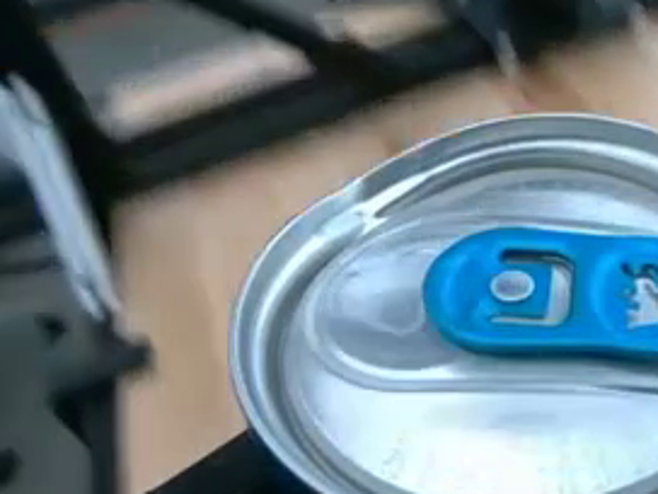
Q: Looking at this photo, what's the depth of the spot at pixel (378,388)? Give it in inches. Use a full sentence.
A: The estimated depth of the spot at pixel (378,388) from the camera is 2.8 in.
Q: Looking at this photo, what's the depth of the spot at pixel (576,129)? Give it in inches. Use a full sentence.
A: The estimated depth of the spot at pixel (576,129) from the camera is 3.4 in.
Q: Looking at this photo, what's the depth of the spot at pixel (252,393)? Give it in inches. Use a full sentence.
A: The estimated depth of the spot at pixel (252,393) from the camera is 2.9 in.
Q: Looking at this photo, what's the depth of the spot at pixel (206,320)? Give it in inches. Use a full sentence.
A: The estimated depth of the spot at pixel (206,320) from the camera is 19.0 in.
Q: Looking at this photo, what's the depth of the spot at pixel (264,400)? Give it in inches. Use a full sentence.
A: The estimated depth of the spot at pixel (264,400) from the camera is 2.9 in.
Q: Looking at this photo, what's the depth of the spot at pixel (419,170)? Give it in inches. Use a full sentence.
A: The estimated depth of the spot at pixel (419,170) from the camera is 3.5 in.
